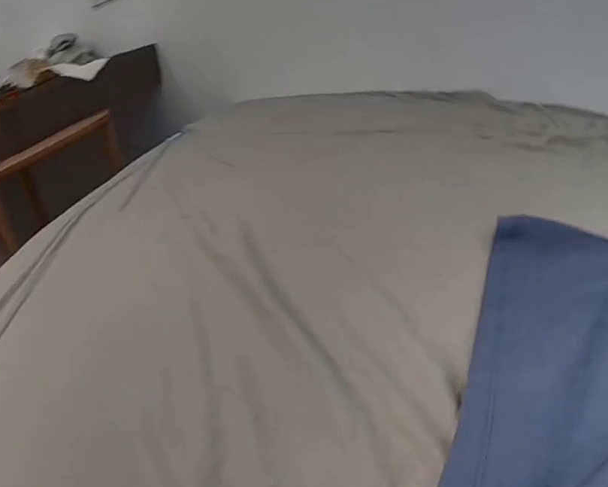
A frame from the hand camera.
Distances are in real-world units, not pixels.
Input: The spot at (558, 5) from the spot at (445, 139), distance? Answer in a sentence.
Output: Measured point to point, the spot at (558, 5) and the spot at (445, 139) are 54.2 centimetres apart.
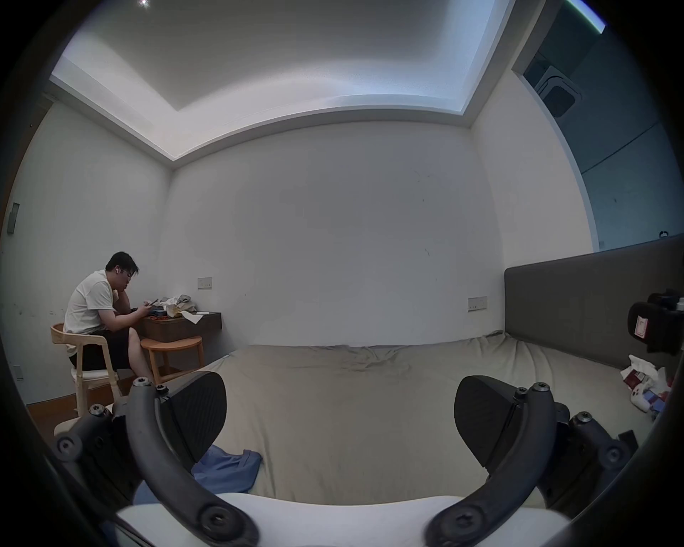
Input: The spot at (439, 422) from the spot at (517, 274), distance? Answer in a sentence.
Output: Measured point to point, the spot at (439, 422) and the spot at (517, 274) are 118.2 centimetres apart.
